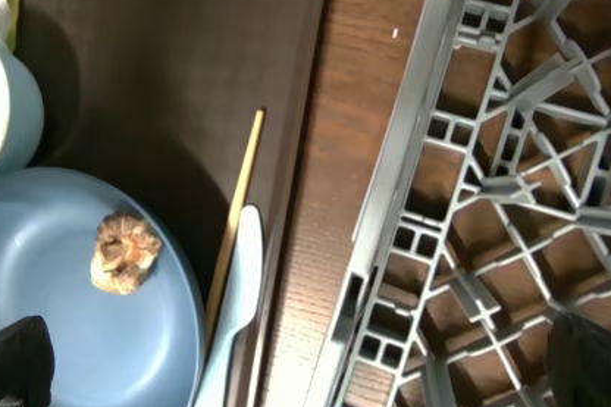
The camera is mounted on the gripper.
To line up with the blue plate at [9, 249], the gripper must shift left.
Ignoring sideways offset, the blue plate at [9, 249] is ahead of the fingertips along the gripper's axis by 20.6 cm.
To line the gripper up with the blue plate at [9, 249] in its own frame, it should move 20.5 cm to the left and 10.8 cm down.
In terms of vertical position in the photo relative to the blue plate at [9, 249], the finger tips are further down.
